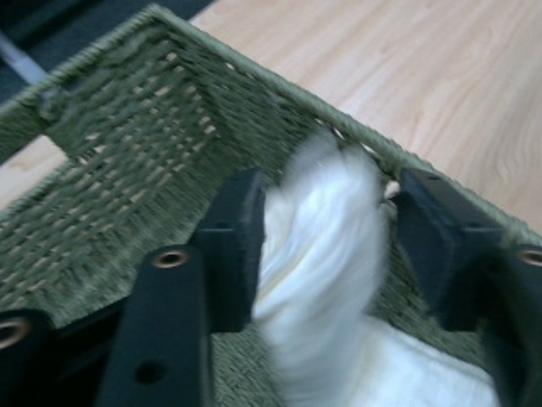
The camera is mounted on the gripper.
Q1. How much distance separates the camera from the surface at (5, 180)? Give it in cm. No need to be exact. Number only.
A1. 31

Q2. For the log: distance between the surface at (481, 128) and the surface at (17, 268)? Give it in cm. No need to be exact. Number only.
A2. 33

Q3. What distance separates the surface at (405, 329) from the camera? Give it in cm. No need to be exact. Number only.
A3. 21

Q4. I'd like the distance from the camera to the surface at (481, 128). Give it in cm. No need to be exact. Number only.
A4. 27

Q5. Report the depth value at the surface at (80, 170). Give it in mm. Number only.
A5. 226

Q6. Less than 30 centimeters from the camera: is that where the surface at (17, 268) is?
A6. Yes

